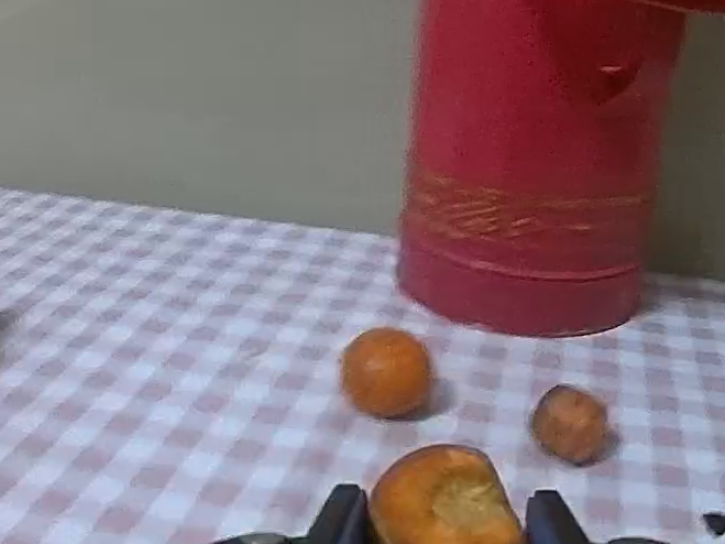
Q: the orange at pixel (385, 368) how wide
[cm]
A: 4.0
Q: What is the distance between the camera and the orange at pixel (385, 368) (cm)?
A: 35.6
